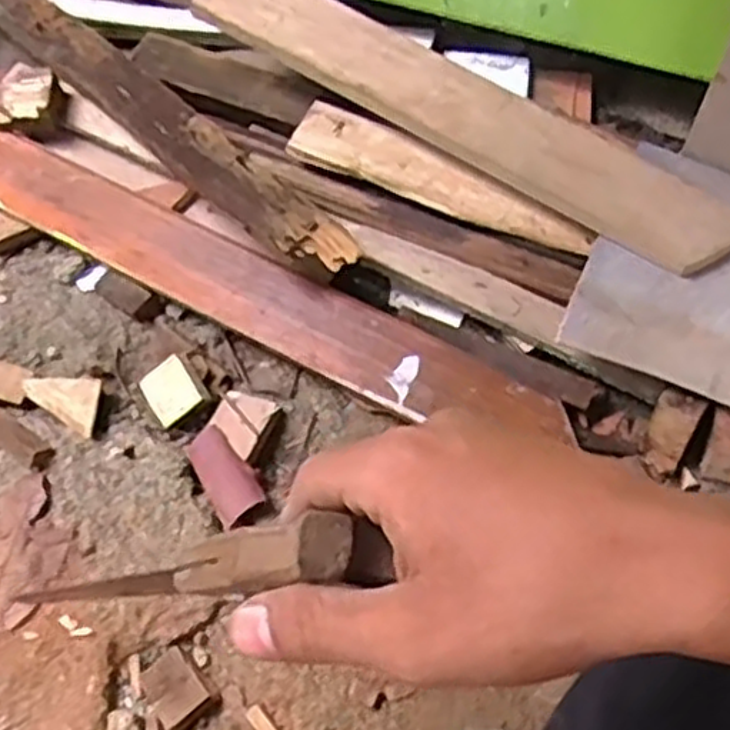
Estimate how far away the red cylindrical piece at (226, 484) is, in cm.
84.5
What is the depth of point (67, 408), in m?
0.87
